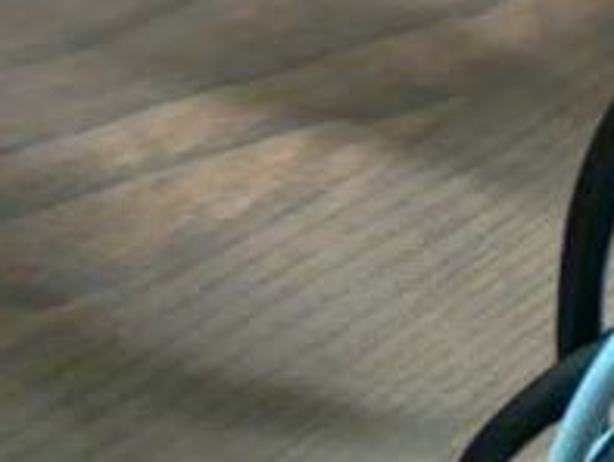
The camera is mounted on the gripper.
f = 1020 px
- depth of pixel (x=335, y=376)
No need to be exact. Reply in plain English.
- That's 231 mm.
- Kindly provide the distance between pixel (x=335, y=376) and pixel (x=213, y=404). No need to be exact. Reply in plain English.
- They're about 27 mm apart.
- Tell me how far into the scene pixel (x=437, y=382) sits, measured from the camera. No need to be exact. Reply in plain English.
- Looks like 235 mm.
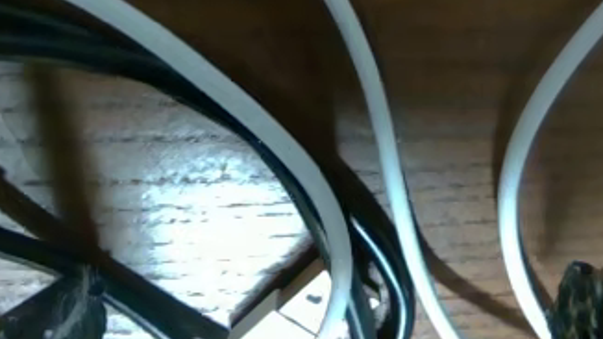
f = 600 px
- depth of pixel (x=300, y=145)
No need to be exact. Reply in plain English.
- That's 93 mm.
- Kindly provide the distance between pixel (x=252, y=91) and pixel (x=241, y=112). No need to be exact. Reply in plain English.
- They're about 5 mm apart.
- Tell me how far into the scene pixel (x=285, y=189) sits, measured from the camera. No need to be exact. Reply in plain English.
- Looks like 96 mm.
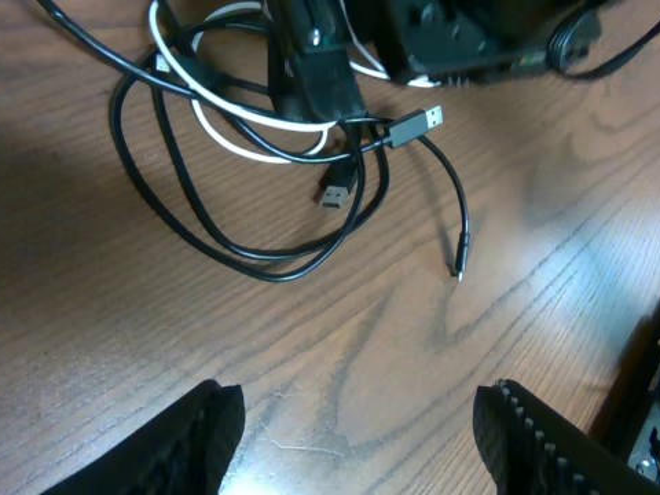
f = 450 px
- depth of pixel (x=620, y=294)
No need to be exact. Reply in plain English.
- That's 395 mm.
- Kindly provide the distance between pixel (x=510, y=442) and pixel (x=576, y=338). No need to be exact. Reply in plain English.
- They're about 315 mm apart.
- Tell me how far into the scene pixel (x=124, y=365) sits, measured from the camera. No need to be exact. Reply in plain English.
- Looks like 196 mm.
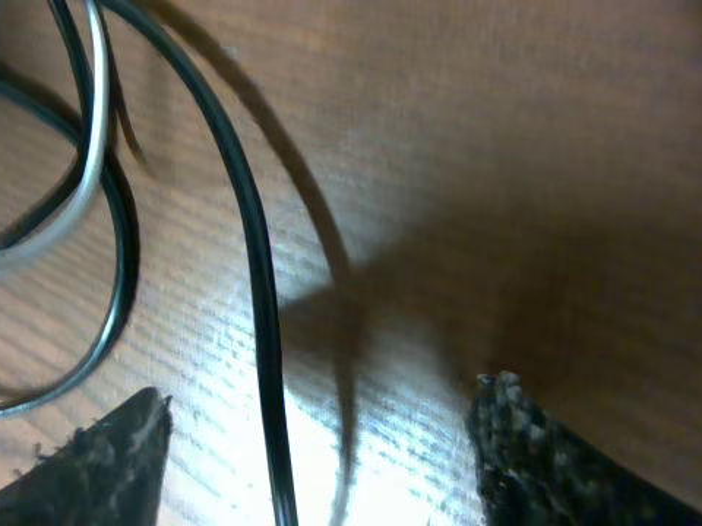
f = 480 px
- depth of pixel (x=677, y=21)
No need to be exact. Reply in plain English.
- That's 89 mm.
- Kindly provide the distance between pixel (x=492, y=265) and pixel (x=88, y=437). No need to be exact. Reply in plain English.
- They're about 80 mm apart.
- Tell me how far into the scene pixel (x=489, y=244) sits, measured from the camera. No need to be exact. Reply in plain English.
- Looks like 100 mm.
